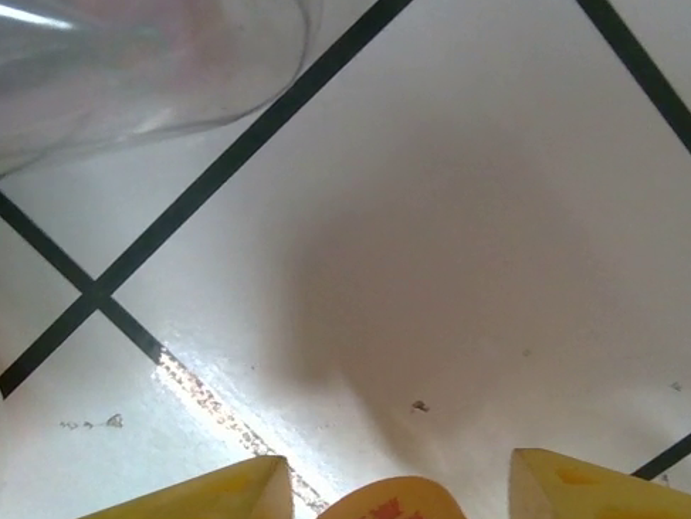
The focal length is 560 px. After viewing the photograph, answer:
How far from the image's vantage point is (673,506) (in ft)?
0.215

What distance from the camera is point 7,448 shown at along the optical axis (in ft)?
0.392

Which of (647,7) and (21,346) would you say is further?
(21,346)

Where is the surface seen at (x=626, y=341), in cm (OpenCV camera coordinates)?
(5.3, 1.5, 10.2)

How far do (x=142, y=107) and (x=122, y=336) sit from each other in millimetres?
44

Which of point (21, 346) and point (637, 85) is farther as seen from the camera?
point (21, 346)

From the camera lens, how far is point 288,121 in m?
0.098

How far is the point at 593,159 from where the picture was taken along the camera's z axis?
9.4 cm

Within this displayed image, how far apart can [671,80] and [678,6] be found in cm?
1.1

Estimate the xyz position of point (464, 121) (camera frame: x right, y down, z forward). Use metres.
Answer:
(0.020, -0.024, 0.095)

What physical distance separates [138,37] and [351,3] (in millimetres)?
36

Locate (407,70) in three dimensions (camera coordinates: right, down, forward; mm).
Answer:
(11, -32, 94)

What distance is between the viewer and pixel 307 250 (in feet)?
0.340

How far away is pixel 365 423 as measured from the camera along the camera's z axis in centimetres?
11.1

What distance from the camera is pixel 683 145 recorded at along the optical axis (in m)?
0.092

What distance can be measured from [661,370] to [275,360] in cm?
7.4

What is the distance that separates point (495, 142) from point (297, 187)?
0.036 m

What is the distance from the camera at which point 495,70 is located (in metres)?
0.093

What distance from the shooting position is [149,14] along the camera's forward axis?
0.096 meters

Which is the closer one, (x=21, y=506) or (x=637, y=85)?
(x=637, y=85)

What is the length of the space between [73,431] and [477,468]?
0.084 metres
